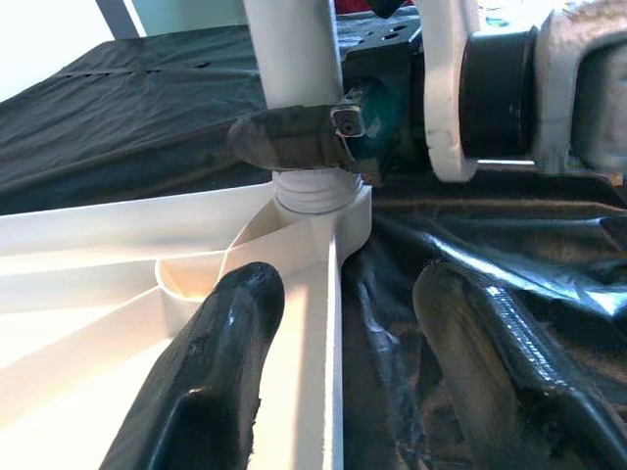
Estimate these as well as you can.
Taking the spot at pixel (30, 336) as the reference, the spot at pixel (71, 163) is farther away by 129 mm.
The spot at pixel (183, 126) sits 312 mm from the camera.
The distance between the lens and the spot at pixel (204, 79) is 382 mm.
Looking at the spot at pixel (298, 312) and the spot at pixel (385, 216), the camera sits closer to the spot at pixel (298, 312).
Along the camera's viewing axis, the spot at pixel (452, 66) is 117 mm out.
